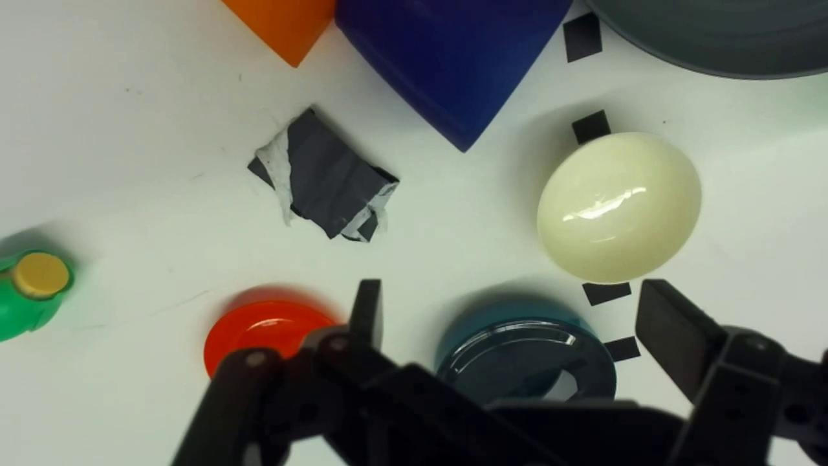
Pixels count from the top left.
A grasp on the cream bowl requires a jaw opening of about 8.2 centimeters.
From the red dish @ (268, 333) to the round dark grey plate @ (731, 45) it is 29.3 centimeters.
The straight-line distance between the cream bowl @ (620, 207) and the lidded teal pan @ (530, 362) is 10.5 centimeters.
